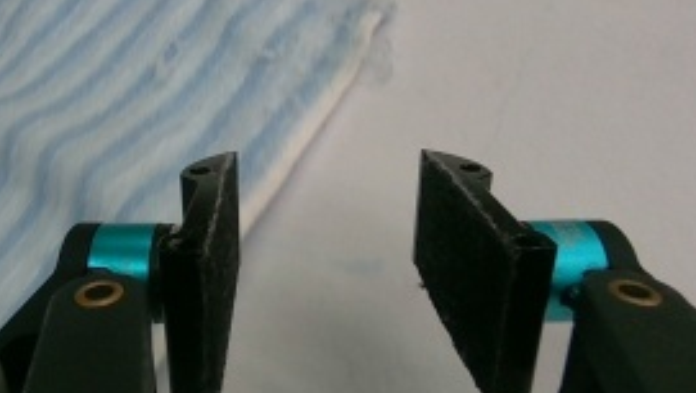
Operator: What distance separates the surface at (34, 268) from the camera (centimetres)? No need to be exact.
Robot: 15 cm
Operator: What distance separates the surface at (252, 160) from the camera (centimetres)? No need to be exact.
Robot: 17 cm
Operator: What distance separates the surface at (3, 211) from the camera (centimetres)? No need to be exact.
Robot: 16 cm
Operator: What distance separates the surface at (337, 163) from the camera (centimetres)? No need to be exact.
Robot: 17 cm
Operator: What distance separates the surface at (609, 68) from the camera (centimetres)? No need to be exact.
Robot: 19 cm
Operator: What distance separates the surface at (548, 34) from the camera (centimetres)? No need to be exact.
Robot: 19 cm
